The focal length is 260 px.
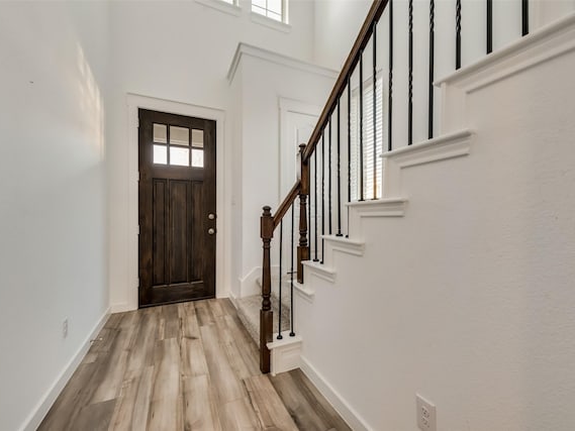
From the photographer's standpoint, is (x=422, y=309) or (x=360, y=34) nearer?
(x=422, y=309)

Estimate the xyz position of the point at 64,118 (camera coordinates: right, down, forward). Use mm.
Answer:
(-1515, -661, 1844)

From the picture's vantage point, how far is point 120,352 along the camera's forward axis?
215 cm

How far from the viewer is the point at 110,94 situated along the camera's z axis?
3.00 metres

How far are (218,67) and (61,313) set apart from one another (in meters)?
3.15

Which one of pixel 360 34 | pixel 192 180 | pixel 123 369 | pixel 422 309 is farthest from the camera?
pixel 192 180

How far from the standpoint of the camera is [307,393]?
1.58 meters

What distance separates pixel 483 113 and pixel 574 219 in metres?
0.36

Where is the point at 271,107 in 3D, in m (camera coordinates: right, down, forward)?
(-0.18, -1.25, 3.01)

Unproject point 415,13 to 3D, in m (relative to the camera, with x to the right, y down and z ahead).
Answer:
(1.16, -1.82, 2.27)

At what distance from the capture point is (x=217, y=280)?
3416mm

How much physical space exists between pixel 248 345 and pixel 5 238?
65.4 inches

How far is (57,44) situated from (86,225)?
1.31 m

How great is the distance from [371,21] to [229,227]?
2.73 m

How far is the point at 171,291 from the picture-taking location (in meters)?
3.22

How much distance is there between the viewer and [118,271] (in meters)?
3.04

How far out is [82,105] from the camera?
2184 millimetres

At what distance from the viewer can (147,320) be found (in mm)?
2766

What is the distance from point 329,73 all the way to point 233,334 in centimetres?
320

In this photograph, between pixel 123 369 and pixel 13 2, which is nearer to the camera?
pixel 13 2

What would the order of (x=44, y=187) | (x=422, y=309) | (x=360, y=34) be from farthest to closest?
(x=44, y=187), (x=360, y=34), (x=422, y=309)

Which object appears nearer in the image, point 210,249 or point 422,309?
point 422,309

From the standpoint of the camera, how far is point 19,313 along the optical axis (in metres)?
1.34
